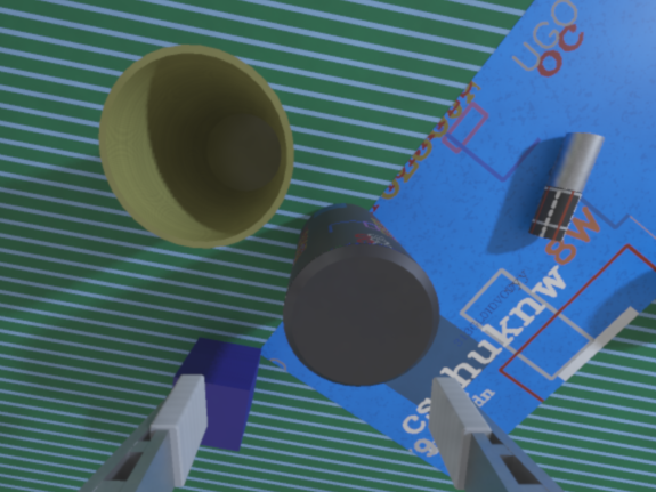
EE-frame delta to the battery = 165 millimeters to the right, 63 millimeters up, 129 millimeters forward
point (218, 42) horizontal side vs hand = left
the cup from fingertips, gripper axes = 77 millimeters to the left, 88 millimeters up, 134 millimeters forward
